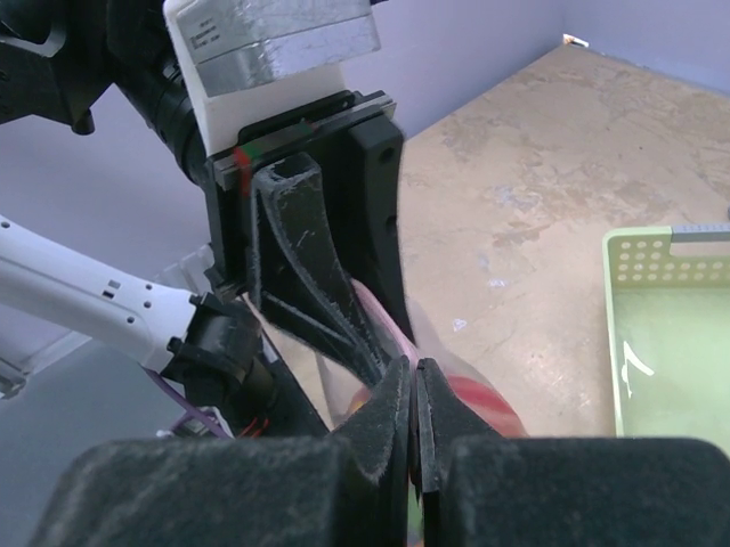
Q: Is the point at [38, 256] or the point at [605, 165] the nearer one?
A: the point at [38, 256]
Q: Is the point at [272, 340] or the point at [193, 353] the nearer one?
A: the point at [193, 353]
Q: Is the point at [593, 166] or the point at [354, 475] the nearer one?
A: the point at [354, 475]
